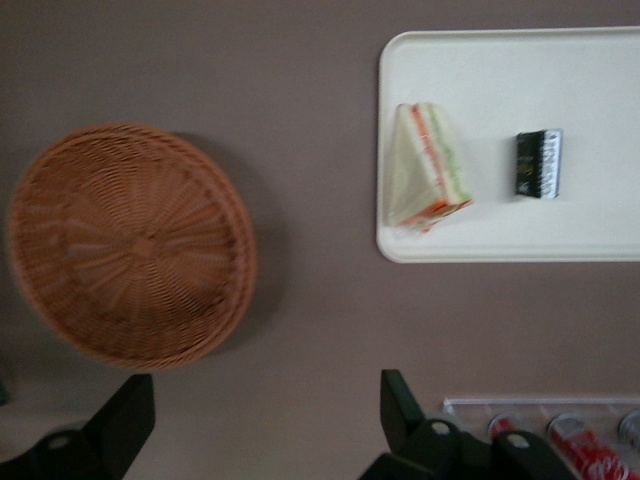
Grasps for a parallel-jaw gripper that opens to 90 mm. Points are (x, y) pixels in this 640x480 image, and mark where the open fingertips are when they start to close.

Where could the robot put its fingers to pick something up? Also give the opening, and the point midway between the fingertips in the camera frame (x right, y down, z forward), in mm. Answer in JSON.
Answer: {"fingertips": [[511, 162], [561, 166]], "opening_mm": 57, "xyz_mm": [244, -92, 439]}

